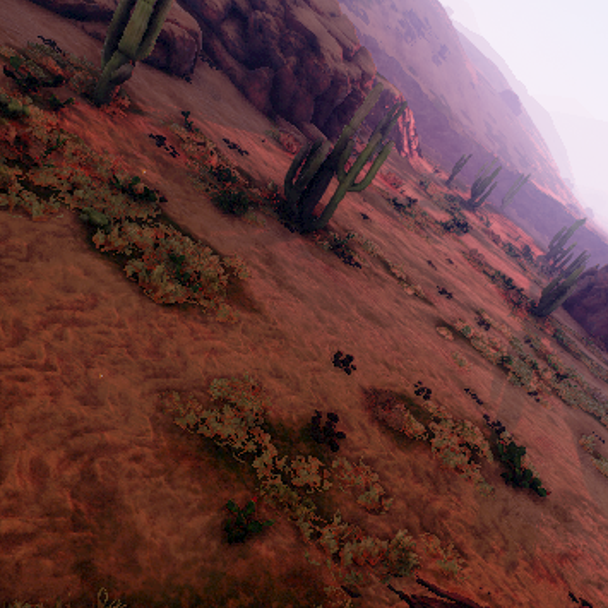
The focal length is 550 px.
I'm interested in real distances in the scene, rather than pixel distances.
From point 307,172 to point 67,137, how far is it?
5.54 m

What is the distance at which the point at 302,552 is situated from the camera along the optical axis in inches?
227

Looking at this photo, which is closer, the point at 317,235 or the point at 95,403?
the point at 95,403

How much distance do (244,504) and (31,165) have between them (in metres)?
6.70

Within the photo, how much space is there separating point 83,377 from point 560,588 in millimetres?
7823

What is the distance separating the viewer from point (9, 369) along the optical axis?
5741 mm

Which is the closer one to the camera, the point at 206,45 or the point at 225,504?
the point at 225,504

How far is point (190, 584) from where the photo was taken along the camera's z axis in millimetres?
4758

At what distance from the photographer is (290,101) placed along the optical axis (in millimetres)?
24315

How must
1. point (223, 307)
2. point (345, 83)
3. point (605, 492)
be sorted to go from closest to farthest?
1. point (223, 307)
2. point (605, 492)
3. point (345, 83)

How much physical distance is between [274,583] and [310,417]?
3.08 m

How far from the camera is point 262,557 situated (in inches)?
214

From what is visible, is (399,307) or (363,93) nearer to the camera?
(399,307)

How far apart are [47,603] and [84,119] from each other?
1043cm

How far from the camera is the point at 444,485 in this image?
8.63 m

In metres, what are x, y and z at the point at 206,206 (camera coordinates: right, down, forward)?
(-2.05, -2.00, 12.38)

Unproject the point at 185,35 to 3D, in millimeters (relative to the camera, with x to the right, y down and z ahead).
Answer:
(-3731, -8504, 19491)

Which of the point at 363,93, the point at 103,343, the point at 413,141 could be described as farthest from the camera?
the point at 413,141

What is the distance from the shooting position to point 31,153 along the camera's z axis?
925 cm

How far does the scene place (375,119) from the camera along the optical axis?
40.7 m

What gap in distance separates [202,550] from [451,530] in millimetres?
4204

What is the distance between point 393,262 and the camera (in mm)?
17910

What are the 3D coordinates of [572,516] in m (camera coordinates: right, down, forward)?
(5.59, 4.40, 10.52)
